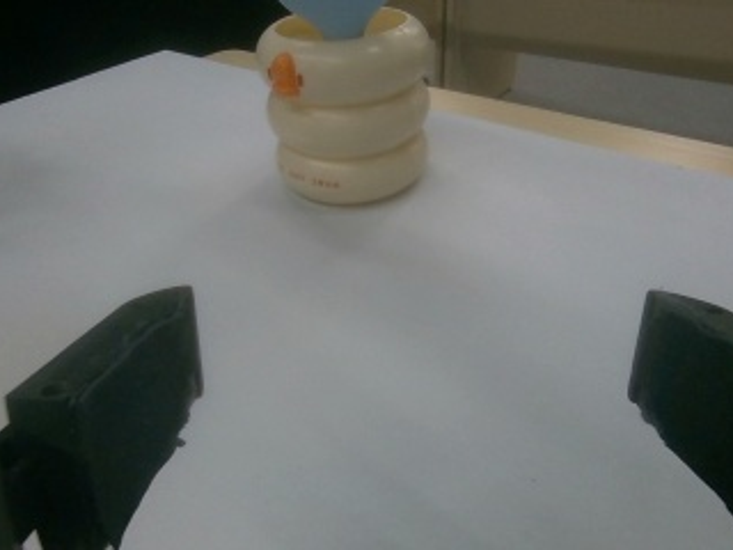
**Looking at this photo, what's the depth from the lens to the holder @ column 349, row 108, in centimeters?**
27.9 cm

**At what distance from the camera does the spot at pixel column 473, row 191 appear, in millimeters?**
328 mm

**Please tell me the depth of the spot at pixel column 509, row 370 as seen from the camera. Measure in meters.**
0.214 m

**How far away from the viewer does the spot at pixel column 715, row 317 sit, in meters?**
0.079 m

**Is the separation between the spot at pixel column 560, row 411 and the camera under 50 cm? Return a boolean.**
true

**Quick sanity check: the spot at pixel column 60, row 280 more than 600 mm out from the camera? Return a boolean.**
false

